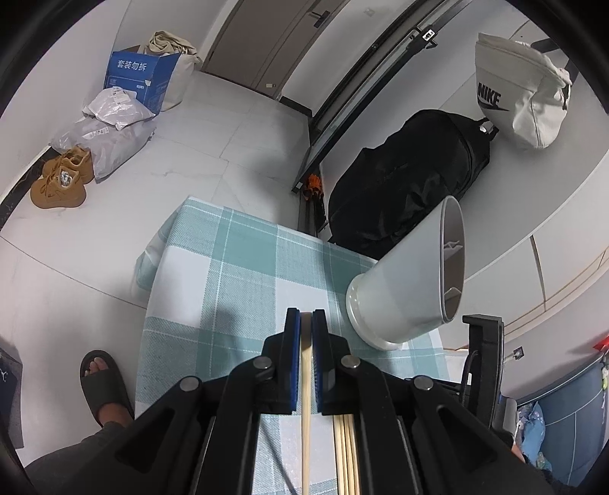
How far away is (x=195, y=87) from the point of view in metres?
1.31

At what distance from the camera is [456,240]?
0.814ft

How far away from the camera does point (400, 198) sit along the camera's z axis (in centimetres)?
44.9

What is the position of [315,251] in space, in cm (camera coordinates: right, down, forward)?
(1.5, -1.1, 31.6)

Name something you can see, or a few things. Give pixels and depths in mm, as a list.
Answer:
- checked tablecloth (243, 274): 235 mm
- holder (411, 281): 208 mm

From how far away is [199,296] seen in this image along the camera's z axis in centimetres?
19.5

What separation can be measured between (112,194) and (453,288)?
37.09 inches

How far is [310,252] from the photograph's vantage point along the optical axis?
310mm

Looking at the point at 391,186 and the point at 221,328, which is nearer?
the point at 221,328

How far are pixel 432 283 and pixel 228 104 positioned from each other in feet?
5.89

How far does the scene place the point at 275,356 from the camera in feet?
0.28

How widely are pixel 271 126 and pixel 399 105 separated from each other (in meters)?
1.01

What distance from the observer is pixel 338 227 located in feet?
2.00

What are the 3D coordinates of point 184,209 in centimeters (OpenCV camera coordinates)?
(-13.4, -5.6, 23.4)

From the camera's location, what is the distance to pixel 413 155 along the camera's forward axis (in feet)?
1.44

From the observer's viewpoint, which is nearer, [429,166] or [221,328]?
[221,328]

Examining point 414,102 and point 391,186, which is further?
point 414,102

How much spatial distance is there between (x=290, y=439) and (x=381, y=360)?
0.16 metres
